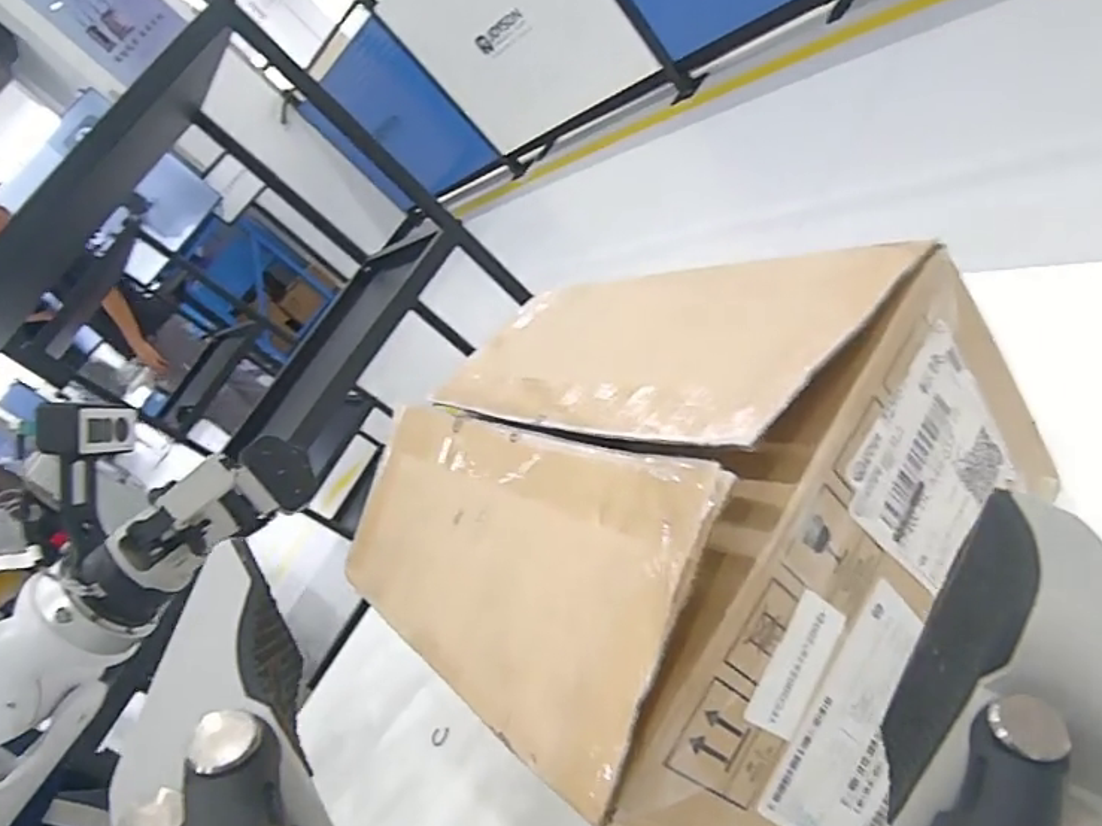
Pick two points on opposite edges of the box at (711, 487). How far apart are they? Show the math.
Real size: about 23.0 cm
Edges: (562, 797), (824, 253)
Size in pixels = sqrt((824 - 562)^2 + (797 - 253)^2) = 604 px
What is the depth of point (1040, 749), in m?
0.07
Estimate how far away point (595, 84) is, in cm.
306.0
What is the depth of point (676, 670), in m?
0.23
